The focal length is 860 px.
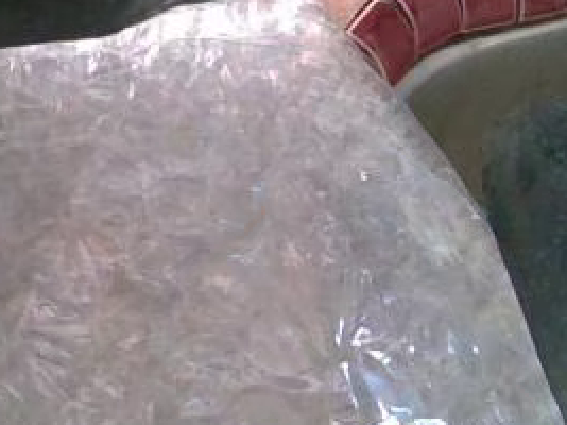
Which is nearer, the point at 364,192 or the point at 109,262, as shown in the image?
the point at 109,262

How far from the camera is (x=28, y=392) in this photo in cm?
11.6

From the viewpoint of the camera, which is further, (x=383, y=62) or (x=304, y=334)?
(x=383, y=62)

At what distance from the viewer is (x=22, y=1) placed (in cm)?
12.7

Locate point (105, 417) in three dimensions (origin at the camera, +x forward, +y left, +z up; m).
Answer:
(0.116, 0.024, -0.027)

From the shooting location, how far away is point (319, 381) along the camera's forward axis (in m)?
0.13

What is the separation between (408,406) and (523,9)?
147 mm

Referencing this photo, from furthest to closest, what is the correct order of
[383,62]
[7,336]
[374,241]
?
[383,62]
[374,241]
[7,336]

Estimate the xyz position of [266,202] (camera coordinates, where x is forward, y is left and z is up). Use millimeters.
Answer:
(149, 3, 2)

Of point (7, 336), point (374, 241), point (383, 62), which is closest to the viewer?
point (7, 336)

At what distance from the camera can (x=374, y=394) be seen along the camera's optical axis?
12.8cm

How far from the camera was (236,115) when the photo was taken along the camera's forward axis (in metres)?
0.16

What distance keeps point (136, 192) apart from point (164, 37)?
0.04 metres

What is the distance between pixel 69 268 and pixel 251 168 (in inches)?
1.53

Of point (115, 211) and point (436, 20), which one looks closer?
point (115, 211)

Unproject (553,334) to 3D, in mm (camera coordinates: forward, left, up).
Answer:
(88, -25, -11)

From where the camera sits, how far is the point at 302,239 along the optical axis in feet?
0.48

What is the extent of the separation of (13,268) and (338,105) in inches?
2.87

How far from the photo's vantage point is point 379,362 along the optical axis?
132 millimetres

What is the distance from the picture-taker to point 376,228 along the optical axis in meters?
0.15

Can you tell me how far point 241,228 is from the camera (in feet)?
0.47

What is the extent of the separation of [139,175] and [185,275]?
0.069ft

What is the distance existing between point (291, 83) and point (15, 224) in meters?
0.06
